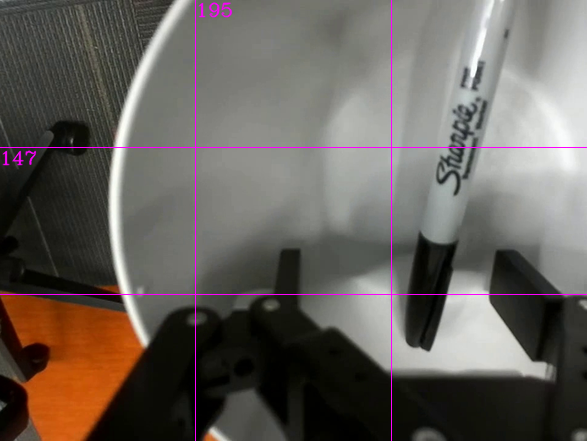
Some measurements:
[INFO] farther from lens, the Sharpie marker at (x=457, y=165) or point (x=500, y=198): point (x=500, y=198)
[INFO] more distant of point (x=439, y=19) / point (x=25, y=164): point (x=25, y=164)
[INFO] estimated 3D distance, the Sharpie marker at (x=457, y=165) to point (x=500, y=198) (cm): 4.0
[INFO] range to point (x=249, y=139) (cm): 14.0
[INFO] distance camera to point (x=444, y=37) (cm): 14.4
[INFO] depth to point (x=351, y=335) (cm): 18.0
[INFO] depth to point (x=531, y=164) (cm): 15.7
